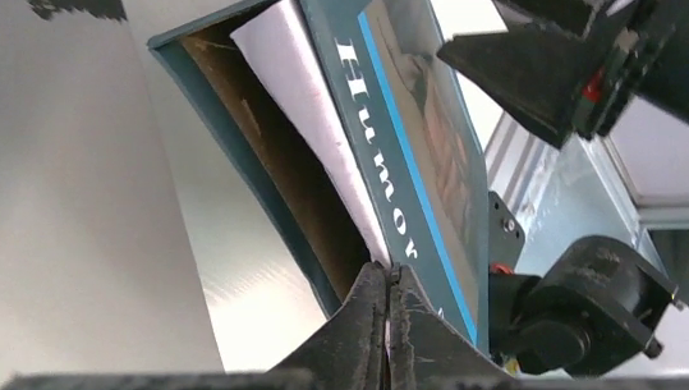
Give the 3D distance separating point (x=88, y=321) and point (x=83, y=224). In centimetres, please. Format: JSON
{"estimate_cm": 3.6}

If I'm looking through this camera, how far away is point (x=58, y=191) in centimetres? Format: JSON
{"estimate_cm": 20.9}

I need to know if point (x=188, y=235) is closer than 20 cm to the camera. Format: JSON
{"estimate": false}

